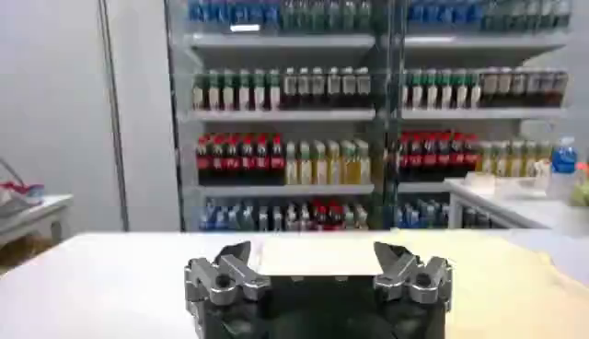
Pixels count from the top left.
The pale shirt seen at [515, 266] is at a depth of 0.58 m.
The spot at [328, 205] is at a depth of 1.56 m.
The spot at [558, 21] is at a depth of 1.46 m.
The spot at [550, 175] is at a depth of 1.03 m.
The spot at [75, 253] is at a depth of 0.64 m.
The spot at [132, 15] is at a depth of 1.88 m.
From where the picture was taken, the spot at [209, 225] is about 1.48 m away.
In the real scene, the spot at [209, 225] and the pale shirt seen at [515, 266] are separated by 1.24 m, point to point.
